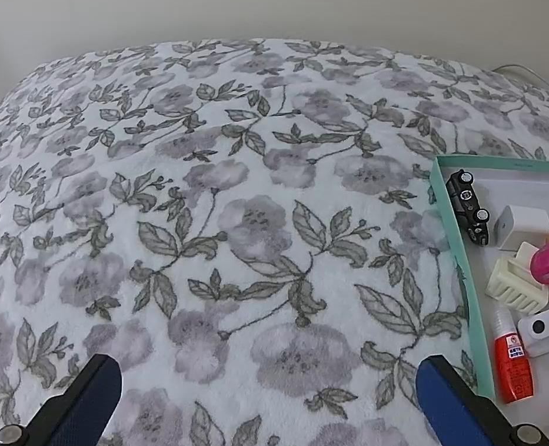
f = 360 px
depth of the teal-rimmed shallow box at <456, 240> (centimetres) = 27.4
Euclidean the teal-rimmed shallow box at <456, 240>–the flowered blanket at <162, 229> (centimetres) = 26.7
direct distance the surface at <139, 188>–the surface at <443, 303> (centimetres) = 31.8
